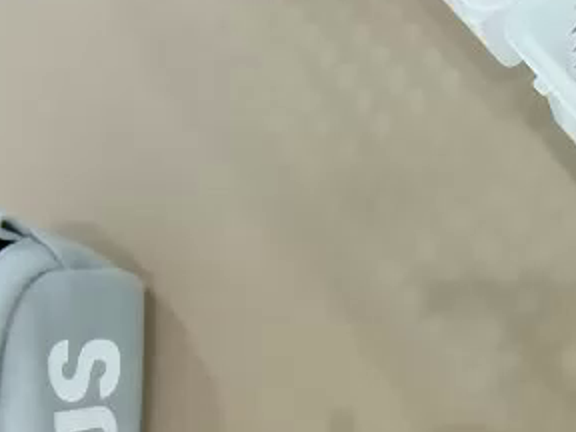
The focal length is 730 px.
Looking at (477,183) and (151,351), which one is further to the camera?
(151,351)

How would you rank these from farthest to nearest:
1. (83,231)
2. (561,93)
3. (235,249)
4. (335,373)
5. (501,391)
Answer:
(83,231), (235,249), (335,373), (501,391), (561,93)

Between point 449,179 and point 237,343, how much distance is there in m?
0.10

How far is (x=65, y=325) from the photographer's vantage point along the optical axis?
231 millimetres

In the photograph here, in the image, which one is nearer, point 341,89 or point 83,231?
point 341,89

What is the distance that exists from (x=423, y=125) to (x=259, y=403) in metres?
0.12

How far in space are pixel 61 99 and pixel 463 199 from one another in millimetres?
184

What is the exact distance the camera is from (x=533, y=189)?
0.24 meters

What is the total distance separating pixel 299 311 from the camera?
26.0cm

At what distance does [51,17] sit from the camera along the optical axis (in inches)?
12.95

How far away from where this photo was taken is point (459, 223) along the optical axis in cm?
24.6

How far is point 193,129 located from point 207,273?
0.192ft

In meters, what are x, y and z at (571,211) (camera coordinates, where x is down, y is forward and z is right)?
(-0.003, 0.233, 0.095)

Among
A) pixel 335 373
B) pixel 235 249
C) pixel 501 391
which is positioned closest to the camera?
pixel 501 391

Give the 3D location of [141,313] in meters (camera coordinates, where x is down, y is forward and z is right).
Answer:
(0.036, 0.270, -0.056)

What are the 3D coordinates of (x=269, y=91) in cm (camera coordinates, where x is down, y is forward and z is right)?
(-4.9, 28.0, -0.8)

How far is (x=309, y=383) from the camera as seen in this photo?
0.835 ft

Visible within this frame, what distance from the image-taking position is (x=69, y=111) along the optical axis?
1.029 feet

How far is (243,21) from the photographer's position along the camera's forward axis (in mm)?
290

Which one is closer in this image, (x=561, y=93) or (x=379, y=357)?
(x=561, y=93)

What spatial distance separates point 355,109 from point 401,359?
93 millimetres

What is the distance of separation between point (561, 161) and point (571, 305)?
1.97 inches

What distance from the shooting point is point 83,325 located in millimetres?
239
